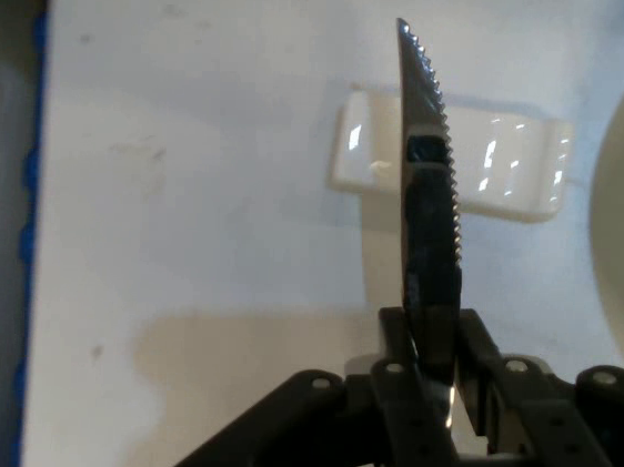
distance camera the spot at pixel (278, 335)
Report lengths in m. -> about 0.236 metres
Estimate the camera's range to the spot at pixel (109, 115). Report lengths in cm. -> about 24.3 centimetres
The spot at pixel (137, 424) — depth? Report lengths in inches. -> about 9.5 inches
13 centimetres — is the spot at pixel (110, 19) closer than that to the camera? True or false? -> false
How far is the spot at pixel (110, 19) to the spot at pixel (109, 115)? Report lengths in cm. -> about 3.5 centimetres
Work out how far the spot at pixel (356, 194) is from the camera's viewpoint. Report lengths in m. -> about 0.232 metres
